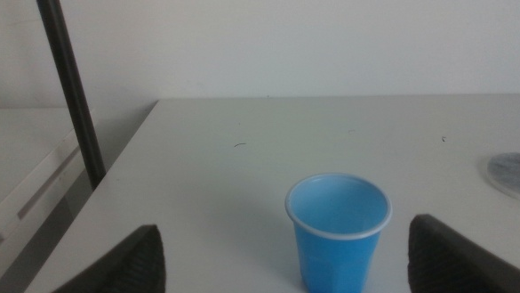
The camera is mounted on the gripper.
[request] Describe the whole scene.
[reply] A blue, round object with a wider rim at the top stands on a plain grey tabletop, between two blurry dark gripper fingers. A dark pole stands at the left, and part of a grey, rounded object shows at the right edge. Behind the table is a plain pale wall.
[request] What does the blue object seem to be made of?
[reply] It seems to be made of plastic.
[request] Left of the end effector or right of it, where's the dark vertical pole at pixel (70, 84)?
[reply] left
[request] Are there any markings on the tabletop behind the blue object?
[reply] Yes, there are a couple of tiny dark marks on the otherwise plain surface.
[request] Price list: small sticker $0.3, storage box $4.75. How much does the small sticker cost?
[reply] $0.3
